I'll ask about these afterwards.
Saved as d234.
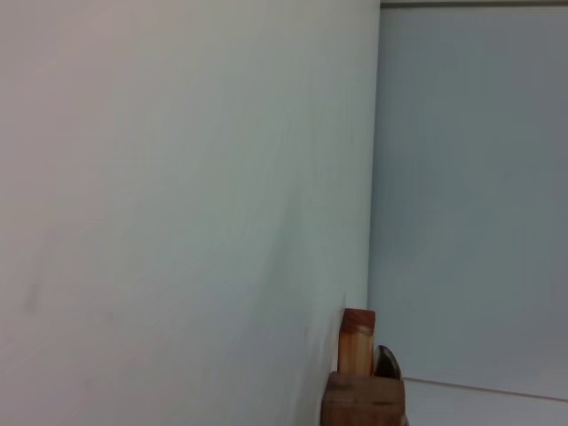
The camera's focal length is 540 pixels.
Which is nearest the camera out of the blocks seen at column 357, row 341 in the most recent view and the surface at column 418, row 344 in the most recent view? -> blocks seen at column 357, row 341 in the most recent view
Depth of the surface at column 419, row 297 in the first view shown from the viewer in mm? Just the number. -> 526
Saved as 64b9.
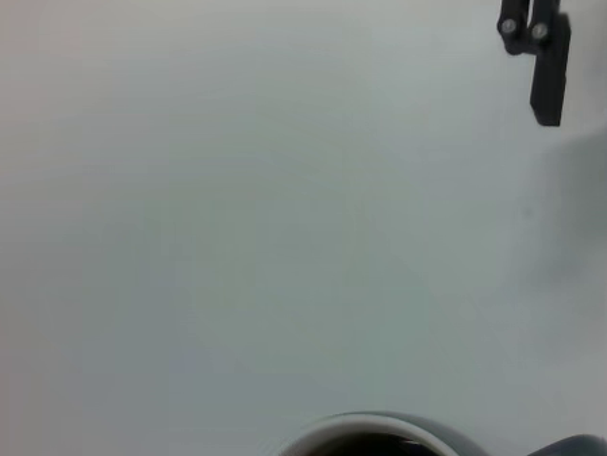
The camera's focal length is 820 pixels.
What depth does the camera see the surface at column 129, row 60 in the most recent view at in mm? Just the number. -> 424
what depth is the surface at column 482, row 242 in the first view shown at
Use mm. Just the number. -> 485
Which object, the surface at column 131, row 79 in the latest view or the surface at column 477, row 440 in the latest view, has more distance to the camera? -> surface at column 131, row 79 in the latest view
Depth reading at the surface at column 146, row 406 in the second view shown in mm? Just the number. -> 354
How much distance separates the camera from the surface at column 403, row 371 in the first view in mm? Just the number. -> 566
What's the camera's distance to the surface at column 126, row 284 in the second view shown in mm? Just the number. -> 373
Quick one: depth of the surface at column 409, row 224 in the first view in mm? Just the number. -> 496
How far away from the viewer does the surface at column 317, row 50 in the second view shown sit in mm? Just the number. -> 384
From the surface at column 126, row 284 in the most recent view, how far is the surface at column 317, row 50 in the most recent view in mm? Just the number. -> 138
